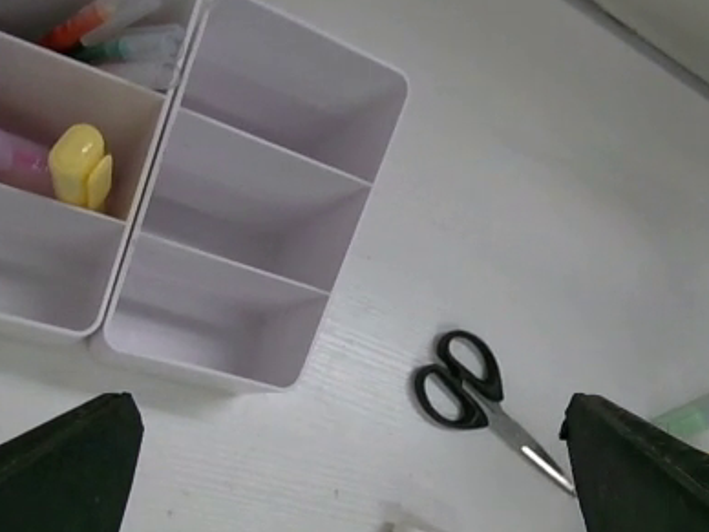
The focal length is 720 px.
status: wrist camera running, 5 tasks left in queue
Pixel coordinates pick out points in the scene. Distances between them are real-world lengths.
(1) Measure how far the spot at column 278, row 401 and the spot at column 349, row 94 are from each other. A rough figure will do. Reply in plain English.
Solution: About 0.18 metres, straight-line.
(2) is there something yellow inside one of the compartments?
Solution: yes, there is
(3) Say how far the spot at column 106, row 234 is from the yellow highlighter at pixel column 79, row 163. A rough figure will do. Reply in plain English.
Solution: Best guess: 0.05 metres.
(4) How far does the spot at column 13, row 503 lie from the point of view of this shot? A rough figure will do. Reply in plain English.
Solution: 0.10 metres or so.
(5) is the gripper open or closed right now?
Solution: it's open
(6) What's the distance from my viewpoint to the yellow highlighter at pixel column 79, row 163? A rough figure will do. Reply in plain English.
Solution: Close to 0.27 metres.
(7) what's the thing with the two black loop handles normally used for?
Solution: cutting things like paper
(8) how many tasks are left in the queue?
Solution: 5 tasks
